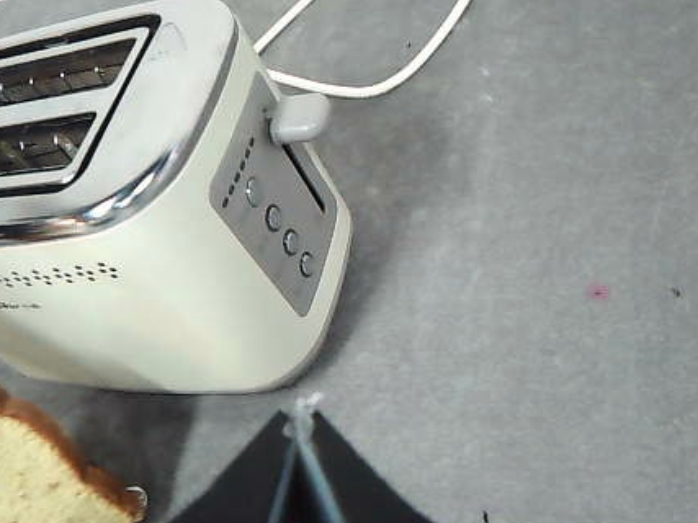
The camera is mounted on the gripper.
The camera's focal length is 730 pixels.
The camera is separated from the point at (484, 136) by 49.3 cm.
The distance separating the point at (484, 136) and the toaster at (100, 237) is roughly 27.7 cm.
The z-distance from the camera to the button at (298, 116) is 36.2 cm.
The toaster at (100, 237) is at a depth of 31.0 cm.
